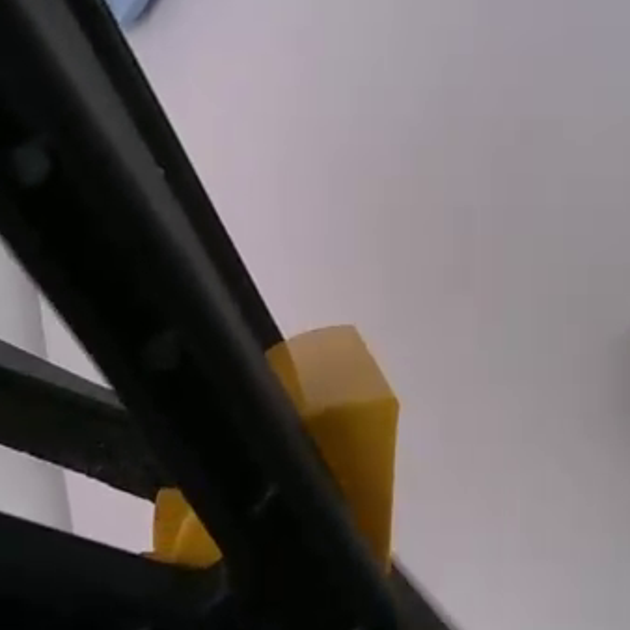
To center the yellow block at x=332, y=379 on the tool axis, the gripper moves 8 mm to the right and 36 mm up.
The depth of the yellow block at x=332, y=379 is 73 mm.
